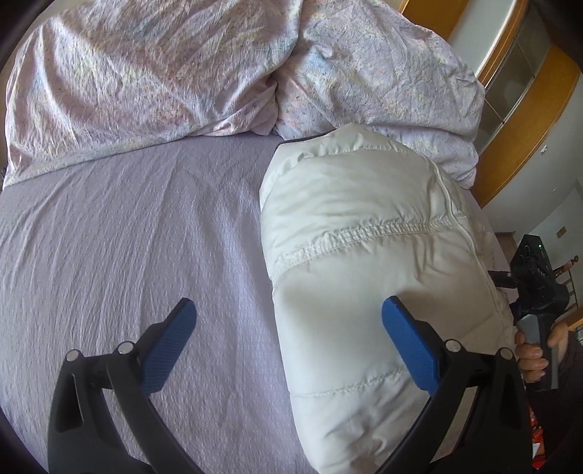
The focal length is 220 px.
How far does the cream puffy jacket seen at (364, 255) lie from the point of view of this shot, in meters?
about 0.112 meters

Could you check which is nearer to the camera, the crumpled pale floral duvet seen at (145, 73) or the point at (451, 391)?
the point at (451, 391)

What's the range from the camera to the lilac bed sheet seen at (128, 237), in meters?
about 0.190 meters

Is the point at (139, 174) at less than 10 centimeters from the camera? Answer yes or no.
no

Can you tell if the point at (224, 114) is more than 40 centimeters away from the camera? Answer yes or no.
no

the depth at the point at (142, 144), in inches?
about 10.1 inches

